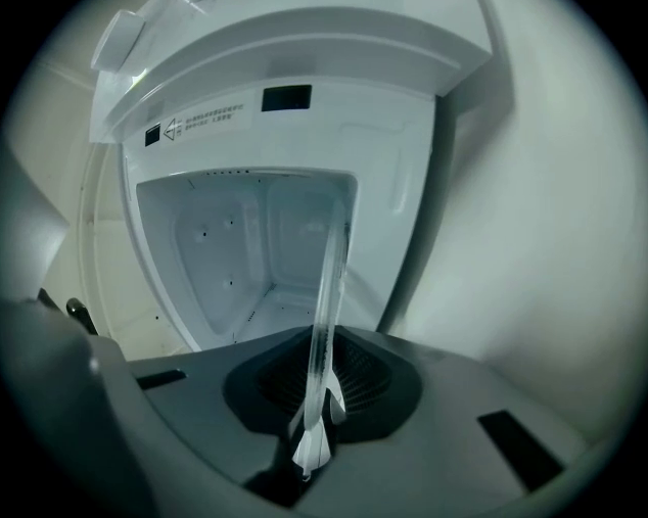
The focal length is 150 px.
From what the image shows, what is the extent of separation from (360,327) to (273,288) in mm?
346

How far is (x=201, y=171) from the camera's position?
0.06 metres

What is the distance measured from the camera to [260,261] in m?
0.35

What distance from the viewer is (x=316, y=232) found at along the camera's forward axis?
1.123 feet

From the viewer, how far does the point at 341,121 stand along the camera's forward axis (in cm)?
4.9

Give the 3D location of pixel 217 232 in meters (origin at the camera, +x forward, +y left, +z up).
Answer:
(0.209, 0.165, 0.040)

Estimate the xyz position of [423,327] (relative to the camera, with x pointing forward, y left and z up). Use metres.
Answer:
(0.080, -0.061, -0.042)

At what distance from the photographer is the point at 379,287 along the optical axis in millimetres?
84

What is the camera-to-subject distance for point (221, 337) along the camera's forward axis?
0.22m

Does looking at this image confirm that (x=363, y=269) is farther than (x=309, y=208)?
No

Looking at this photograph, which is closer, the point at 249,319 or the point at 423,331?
the point at 423,331

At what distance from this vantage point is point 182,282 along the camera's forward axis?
0.452ft

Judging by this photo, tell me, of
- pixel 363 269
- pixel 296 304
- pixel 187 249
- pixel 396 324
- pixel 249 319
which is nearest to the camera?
pixel 363 269

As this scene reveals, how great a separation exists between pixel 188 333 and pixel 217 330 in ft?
0.20

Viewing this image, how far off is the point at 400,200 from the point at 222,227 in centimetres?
25.5

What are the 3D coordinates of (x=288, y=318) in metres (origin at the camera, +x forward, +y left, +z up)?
(0.346, 0.083, -0.139)

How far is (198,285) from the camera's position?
0.567 feet

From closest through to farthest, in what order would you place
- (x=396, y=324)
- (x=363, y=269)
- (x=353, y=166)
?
(x=353, y=166) → (x=363, y=269) → (x=396, y=324)

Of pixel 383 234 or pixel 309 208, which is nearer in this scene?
pixel 383 234

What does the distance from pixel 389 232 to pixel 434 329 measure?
0.197ft

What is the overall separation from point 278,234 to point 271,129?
0.32 m

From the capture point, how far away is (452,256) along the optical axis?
0.206 feet

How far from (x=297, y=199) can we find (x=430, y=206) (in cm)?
27.4
